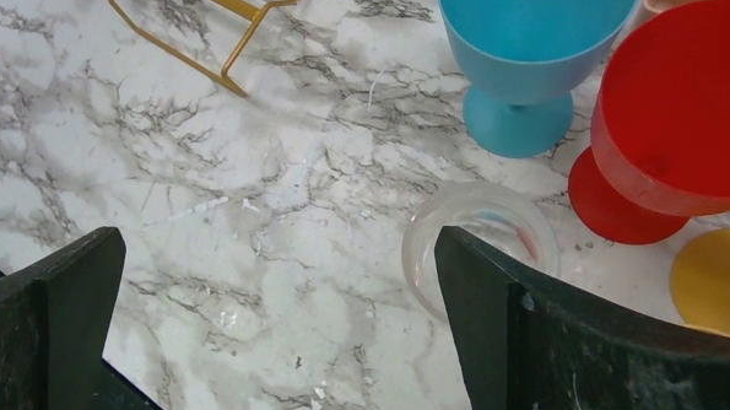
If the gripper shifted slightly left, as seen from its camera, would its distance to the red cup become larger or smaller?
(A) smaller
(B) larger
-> B
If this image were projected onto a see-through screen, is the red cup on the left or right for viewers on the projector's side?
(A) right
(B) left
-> A
